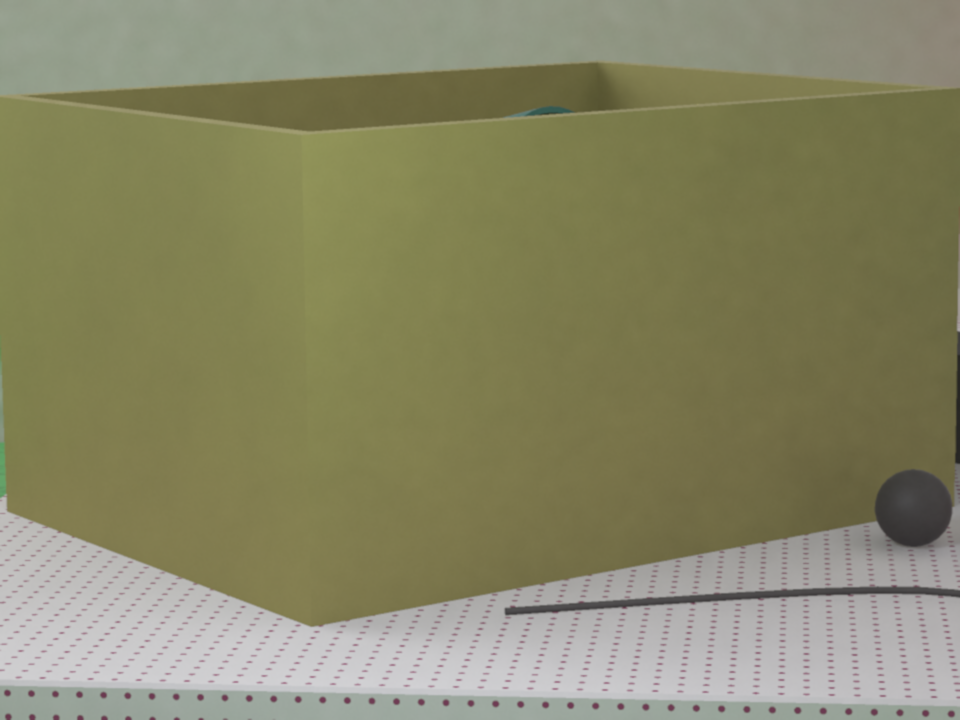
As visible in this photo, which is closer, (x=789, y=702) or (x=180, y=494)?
(x=789, y=702)

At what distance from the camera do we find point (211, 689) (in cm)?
119.9

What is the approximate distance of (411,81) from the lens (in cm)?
163.1

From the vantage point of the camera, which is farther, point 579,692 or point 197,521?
point 197,521

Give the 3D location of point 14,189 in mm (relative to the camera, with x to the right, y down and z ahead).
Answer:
(-239, -87, 1482)

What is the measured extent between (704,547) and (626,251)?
0.16 m

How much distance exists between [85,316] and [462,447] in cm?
22.5

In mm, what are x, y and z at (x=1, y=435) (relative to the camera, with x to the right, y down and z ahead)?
(-869, 137, 5244)

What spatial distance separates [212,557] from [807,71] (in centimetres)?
484.8

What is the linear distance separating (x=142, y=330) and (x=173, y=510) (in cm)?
8.8

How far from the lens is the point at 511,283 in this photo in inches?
52.34

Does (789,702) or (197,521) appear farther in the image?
(197,521)

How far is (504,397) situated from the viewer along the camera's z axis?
4.382 ft

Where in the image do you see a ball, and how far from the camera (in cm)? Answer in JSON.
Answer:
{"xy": [913, 508], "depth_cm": 141.0}

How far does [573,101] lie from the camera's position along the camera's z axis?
66.96 inches

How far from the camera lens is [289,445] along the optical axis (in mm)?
1288

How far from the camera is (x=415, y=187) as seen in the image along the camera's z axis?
1291 mm

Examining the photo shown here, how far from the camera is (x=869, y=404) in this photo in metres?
1.47
